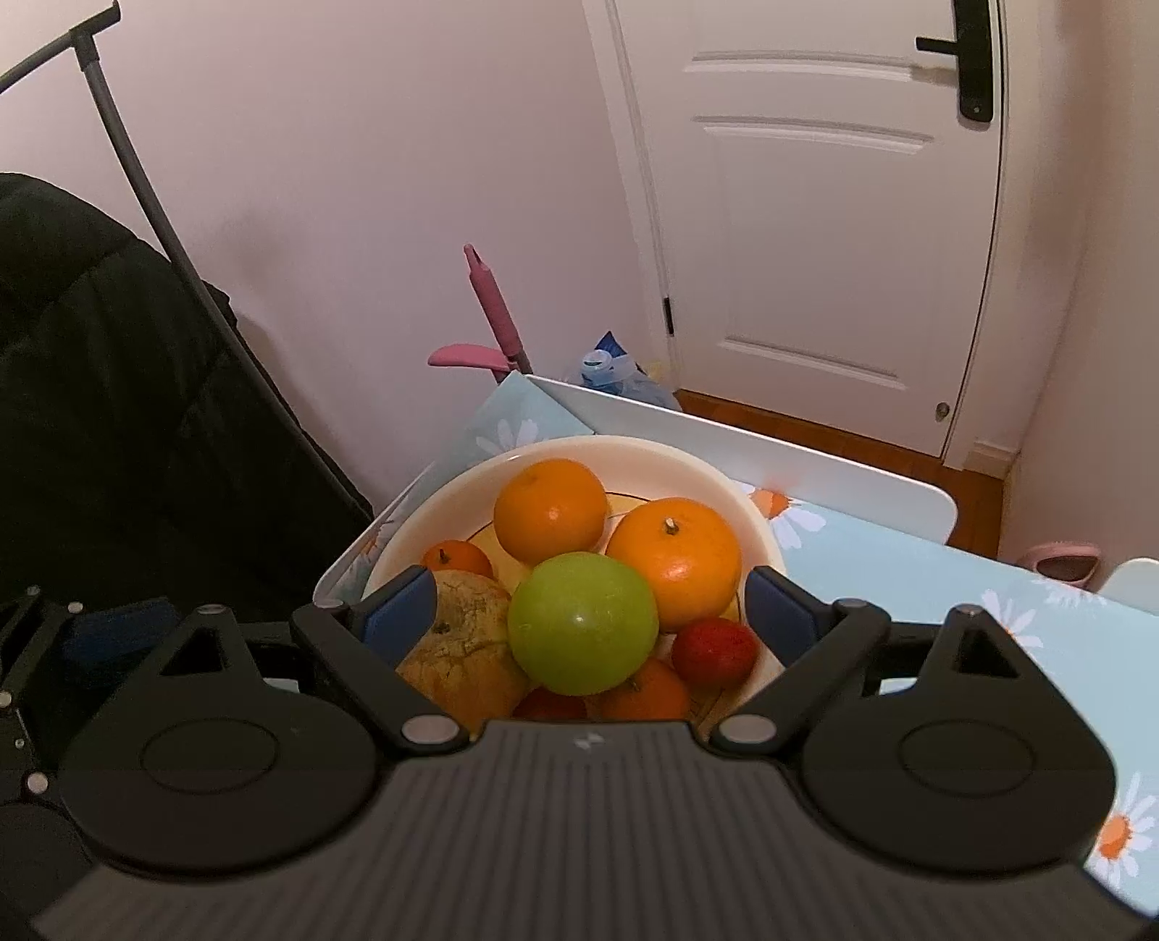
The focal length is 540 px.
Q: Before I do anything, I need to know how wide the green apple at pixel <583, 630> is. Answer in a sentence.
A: It's about 5.6 centimeters across.
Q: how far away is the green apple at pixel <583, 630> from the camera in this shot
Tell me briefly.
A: Estimated at 17.9 centimeters.
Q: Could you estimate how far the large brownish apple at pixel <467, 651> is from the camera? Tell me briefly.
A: Roughly 19.0 centimeters.
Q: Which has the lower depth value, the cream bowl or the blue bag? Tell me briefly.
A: The cream bowl, I think.
